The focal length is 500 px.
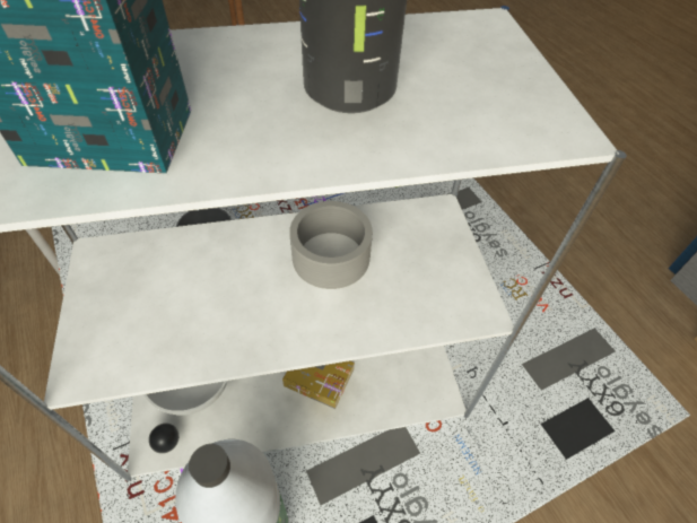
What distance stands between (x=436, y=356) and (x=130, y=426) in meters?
0.47

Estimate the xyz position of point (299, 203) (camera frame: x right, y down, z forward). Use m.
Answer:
(-0.097, -0.116, 0.994)

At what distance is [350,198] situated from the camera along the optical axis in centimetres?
100.8

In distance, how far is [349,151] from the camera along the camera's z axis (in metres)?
0.34

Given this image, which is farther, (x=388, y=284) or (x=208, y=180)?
(x=388, y=284)

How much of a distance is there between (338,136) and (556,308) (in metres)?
0.65

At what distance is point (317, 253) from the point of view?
597 mm

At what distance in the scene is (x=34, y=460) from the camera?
1327mm

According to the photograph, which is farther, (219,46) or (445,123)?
(219,46)

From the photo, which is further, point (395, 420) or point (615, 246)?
point (615, 246)

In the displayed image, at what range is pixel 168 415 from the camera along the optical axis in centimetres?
72.1

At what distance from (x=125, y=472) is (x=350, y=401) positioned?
1.038ft

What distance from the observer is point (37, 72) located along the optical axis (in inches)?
10.45

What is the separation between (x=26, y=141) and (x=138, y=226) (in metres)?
0.68

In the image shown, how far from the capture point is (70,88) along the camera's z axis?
27.2 centimetres

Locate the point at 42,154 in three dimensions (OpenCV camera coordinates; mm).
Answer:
(-191, -67, 311)

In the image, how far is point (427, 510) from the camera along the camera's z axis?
0.66 m
